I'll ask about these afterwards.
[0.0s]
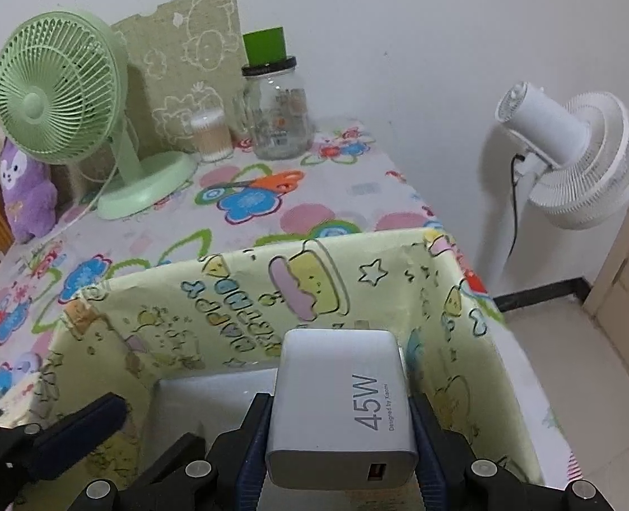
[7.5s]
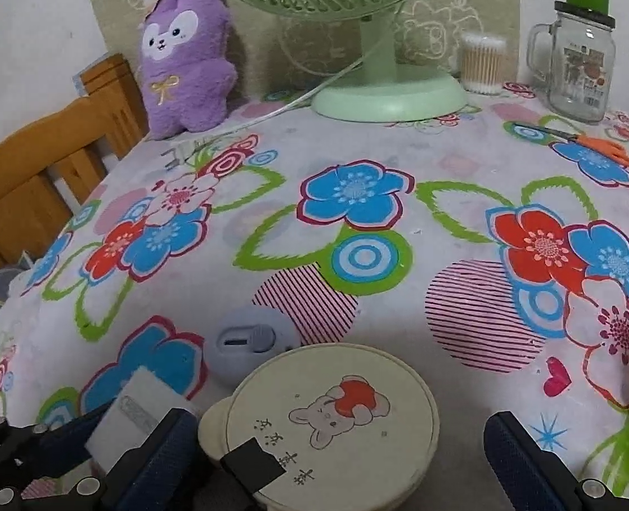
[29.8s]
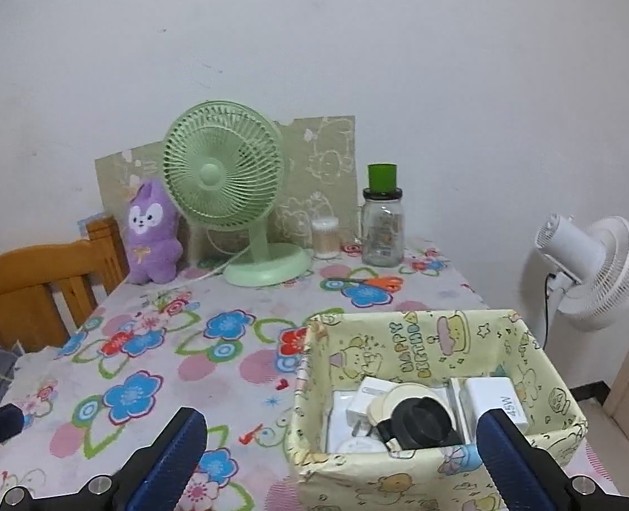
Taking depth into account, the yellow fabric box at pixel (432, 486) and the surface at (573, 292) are 27 in apart.
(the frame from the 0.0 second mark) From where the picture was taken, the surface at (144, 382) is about 8 in away.
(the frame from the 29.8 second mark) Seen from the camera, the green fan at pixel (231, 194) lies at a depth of 20 in.
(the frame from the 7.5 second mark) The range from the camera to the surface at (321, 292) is 7 in.
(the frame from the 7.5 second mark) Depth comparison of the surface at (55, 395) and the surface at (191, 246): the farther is the surface at (191, 246).
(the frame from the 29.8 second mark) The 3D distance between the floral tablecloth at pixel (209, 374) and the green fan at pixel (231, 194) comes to 10 in.
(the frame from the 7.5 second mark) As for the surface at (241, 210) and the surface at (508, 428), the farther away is the surface at (241, 210).
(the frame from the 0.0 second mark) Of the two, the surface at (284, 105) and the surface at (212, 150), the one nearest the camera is the surface at (284, 105).
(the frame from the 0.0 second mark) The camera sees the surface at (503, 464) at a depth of 3 in.
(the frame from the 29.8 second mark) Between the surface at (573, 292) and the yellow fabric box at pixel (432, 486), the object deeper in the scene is the surface at (573, 292).
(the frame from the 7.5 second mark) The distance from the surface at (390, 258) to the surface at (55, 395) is 8 in.
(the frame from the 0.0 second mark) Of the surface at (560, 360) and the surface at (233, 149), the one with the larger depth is the surface at (560, 360).
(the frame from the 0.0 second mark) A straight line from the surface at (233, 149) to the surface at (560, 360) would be 45 in long.
